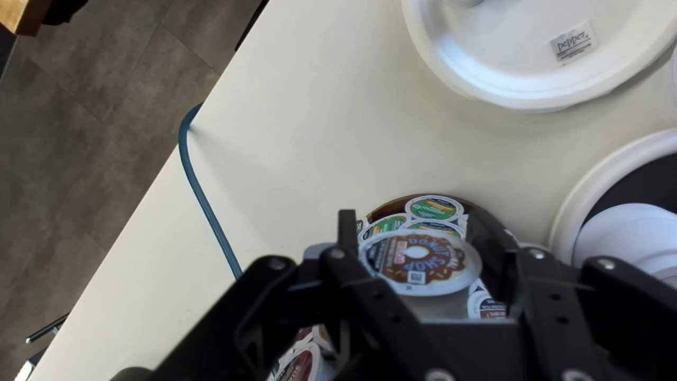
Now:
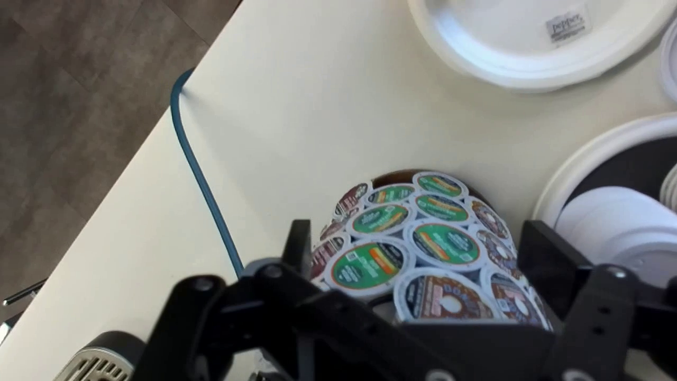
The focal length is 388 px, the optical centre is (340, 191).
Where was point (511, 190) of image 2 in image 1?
[525, 211]
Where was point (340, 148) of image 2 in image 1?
[348, 177]
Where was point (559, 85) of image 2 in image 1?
[568, 104]
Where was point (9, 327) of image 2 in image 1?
[33, 365]
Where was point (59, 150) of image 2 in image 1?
[78, 182]
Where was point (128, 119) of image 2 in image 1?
[142, 149]
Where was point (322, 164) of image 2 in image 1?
[331, 193]
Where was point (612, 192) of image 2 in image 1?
[632, 209]
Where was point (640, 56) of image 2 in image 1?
[651, 69]
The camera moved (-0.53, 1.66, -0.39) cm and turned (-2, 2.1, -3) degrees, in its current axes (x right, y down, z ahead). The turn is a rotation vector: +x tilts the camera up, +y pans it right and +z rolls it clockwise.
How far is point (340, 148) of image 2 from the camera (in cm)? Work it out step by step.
In image 1: (348, 177)
Lens distortion: small
Corrected for the turn = (348, 177) rotated by (2, -2.1, 3) degrees = (335, 163)
Disparity in y = 163 - 148 = 15 px
Pixels from centre = 163 - 191 = -28 px
Depth = (focal length * move down - pixels from centre * move ahead) / disparity = (388 * 1.66 - (-28) * (-0.39)) / 15 = (644.08 - 10.92) / 15 = 633.16 / 15 = 42.2 cm
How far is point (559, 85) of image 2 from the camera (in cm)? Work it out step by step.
In image 1: (568, 104)
Lens distortion: small
Corrected for the turn = (568, 104) rotated by (2, -2.1, 3) degrees = (555, 103)
Disparity in y = 103 - 85 = 18 px
Pixels from centre = 103 - 191 = -88 px
Depth = (focal length * move down - pixels from centre * move ahead) / disparity = (388 * 1.66 - (-88) * (-0.39)) / 18 = (644.08 - 34.32) / 18 = 609.76 / 18 = 33.9 cm
